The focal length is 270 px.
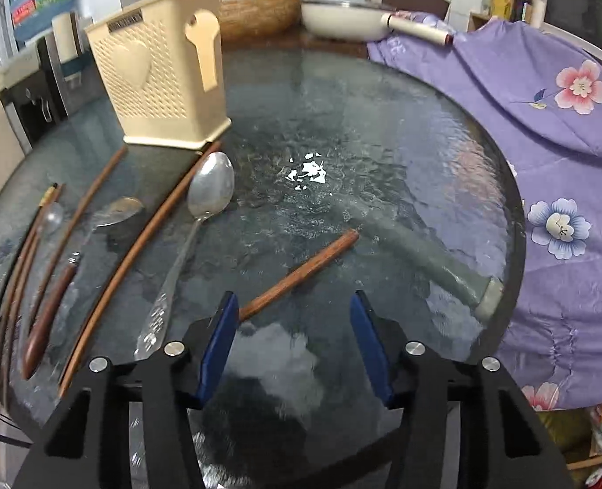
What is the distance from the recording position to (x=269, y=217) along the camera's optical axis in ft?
0.62

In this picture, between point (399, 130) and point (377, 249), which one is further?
point (399, 130)

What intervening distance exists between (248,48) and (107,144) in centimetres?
51.3

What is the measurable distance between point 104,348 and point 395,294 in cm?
17.9

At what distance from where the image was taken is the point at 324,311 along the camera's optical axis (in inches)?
5.74

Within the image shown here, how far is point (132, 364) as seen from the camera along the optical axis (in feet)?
0.23

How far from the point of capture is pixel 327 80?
14.70 inches

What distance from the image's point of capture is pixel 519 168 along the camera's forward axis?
1.343 ft

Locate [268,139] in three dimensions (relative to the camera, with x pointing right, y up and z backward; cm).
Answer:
(-3.2, 10.3, -25.3)

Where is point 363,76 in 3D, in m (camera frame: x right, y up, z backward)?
(0.111, 0.285, -0.392)

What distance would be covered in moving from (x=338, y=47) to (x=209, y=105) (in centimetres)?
55.2

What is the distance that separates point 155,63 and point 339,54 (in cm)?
47.6

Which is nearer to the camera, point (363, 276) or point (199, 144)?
point (363, 276)

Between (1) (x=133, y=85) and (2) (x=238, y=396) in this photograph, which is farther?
(1) (x=133, y=85)

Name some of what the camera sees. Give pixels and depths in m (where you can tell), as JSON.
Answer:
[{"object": "large silver metal spoon", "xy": [209, 184], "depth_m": 0.183}, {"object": "utensil holder", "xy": [161, 74], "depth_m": 0.182}, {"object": "purple floral cloth", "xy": [557, 118]}, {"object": "lone brown wooden chopstick", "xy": [306, 272], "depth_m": 0.155}]

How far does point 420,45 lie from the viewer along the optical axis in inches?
20.15

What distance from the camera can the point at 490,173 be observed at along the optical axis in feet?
0.75

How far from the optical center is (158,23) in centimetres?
13.9
